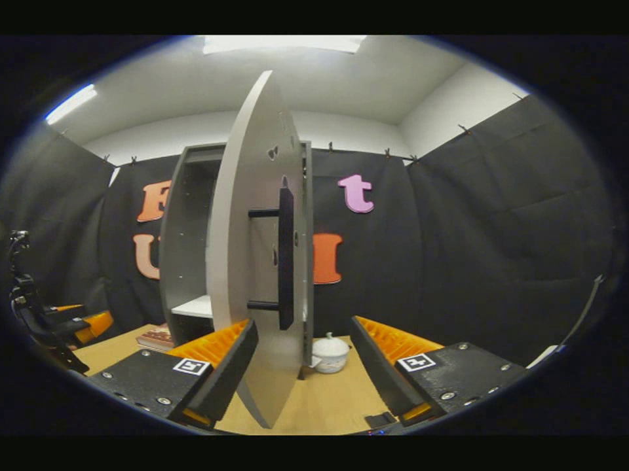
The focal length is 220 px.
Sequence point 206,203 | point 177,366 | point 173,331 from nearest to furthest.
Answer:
point 177,366 < point 173,331 < point 206,203

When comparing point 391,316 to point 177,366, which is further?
point 391,316

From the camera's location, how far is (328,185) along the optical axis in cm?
110.6

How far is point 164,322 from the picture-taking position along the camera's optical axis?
0.808 m

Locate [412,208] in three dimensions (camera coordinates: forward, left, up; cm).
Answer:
(108.6, -55.5, 17.5)

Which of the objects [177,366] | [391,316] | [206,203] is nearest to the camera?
[177,366]

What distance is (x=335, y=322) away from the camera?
99.1 centimetres

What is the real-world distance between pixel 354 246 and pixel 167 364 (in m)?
1.039

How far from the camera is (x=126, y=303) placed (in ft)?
2.469

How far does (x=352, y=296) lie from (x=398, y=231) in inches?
17.90

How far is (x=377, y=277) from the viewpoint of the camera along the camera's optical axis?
1.029 meters

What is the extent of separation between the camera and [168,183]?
90.1 centimetres

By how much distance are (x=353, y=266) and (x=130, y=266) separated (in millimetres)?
1216

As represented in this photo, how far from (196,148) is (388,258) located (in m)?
1.018

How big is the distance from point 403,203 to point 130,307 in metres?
1.691

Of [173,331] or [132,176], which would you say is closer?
[173,331]

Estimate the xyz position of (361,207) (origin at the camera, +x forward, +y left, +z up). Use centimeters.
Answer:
(110.4, -25.4, 17.0)

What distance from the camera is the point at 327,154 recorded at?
3.862 feet

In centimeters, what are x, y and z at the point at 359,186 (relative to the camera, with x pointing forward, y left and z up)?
(112.4, -25.3, 31.3)

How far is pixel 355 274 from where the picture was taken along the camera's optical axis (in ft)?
3.394

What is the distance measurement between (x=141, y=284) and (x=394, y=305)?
4.470ft

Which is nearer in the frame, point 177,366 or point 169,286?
point 177,366

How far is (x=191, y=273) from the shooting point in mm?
607
